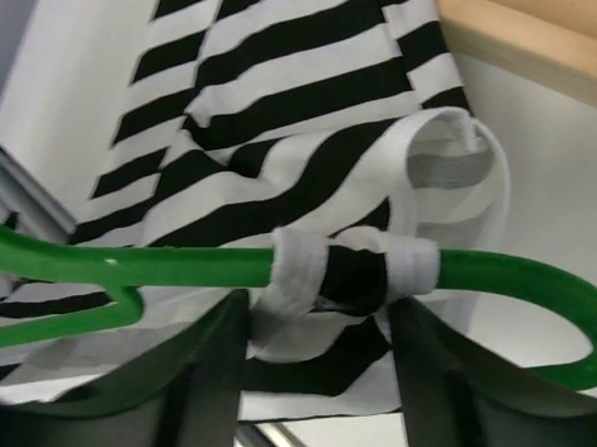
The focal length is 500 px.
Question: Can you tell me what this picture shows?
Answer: A gripper with two dark fingers is at a black and white striped fabric that is looped around a green hanger.

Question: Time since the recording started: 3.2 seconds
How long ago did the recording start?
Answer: 3.2 seconds ago

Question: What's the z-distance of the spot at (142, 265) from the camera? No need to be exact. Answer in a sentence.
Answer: Looking through the camera, the spot at (142, 265) is about 5 in away.

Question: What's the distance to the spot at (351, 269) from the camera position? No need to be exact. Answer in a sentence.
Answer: The scene depth at the spot at (351, 269) is 5 in.

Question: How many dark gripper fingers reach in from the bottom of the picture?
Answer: Two

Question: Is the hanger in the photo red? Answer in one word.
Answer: No

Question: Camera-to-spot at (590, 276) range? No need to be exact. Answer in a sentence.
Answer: The camera is separated from the spot at (590, 276) by 10 in.

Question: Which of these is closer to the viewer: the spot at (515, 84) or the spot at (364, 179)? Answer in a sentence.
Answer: Of the two, the spot at (515, 84) and the spot at (364, 179), the one nearest the camera is the spot at (364, 179).

